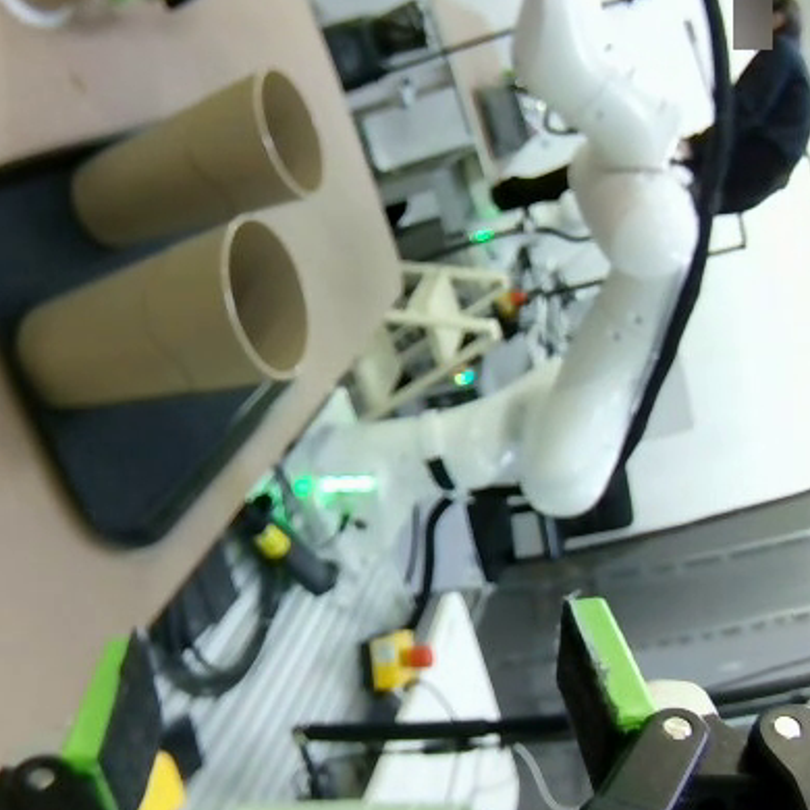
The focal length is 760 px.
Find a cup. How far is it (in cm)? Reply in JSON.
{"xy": [237, 154], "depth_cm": 42.6}
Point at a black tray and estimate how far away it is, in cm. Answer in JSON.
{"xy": [136, 462], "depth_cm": 50.8}
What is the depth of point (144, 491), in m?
0.509
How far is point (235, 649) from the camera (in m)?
0.811
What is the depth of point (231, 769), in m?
0.752
